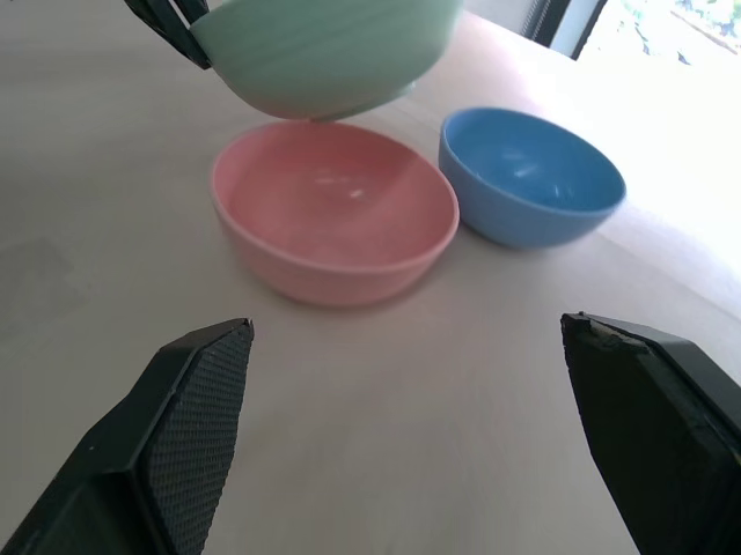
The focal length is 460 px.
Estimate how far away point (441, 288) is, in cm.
27.5
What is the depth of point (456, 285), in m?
0.280
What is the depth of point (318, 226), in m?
0.277
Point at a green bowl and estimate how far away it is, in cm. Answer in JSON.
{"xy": [325, 53], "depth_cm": 18.7}
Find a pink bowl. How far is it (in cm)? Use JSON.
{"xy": [332, 214], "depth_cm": 28.6}
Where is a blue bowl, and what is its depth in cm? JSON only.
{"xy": [534, 177], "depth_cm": 34.7}
